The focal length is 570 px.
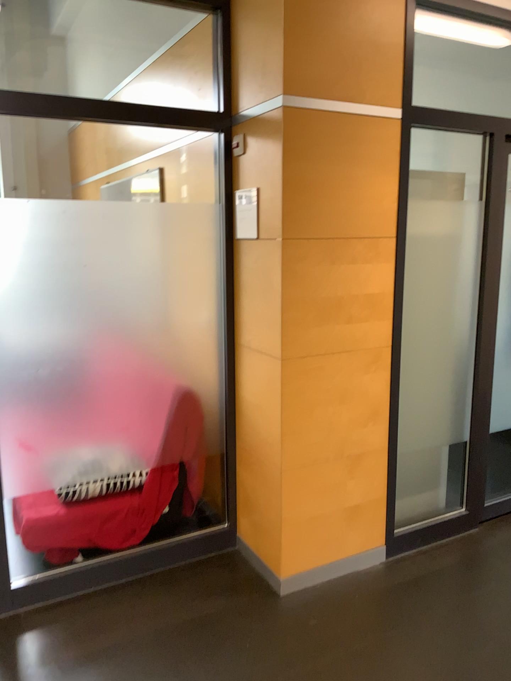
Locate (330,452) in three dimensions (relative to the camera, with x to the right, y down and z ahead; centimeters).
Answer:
(34, 54, 256)

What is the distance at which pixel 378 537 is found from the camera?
9.12ft

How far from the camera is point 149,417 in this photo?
8.73 feet

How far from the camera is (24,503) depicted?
2514mm

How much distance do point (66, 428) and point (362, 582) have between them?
4.97 feet

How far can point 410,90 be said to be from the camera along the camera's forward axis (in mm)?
2527

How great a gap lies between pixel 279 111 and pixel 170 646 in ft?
7.00

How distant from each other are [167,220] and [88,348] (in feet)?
2.20

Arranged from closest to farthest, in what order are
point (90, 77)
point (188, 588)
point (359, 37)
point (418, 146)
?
point (359, 37), point (188, 588), point (418, 146), point (90, 77)

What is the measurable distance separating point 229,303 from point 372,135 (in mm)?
998

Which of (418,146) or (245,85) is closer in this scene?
(245,85)

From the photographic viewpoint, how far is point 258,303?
2479mm

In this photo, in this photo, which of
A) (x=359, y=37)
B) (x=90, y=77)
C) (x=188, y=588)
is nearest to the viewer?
(x=359, y=37)

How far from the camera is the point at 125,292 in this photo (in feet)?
8.22

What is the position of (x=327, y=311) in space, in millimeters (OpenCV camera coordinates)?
(314, -94, 2432)

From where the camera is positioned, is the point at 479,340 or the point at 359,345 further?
the point at 479,340

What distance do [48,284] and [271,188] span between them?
1006 millimetres

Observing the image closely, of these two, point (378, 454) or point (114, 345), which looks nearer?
point (114, 345)

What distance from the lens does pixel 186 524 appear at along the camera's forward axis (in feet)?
9.57

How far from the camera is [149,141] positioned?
12.2 ft

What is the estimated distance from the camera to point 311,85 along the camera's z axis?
7.30ft

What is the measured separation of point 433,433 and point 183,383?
1368 millimetres

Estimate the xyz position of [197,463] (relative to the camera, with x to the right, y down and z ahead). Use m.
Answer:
(-0.29, 0.66, 2.88)
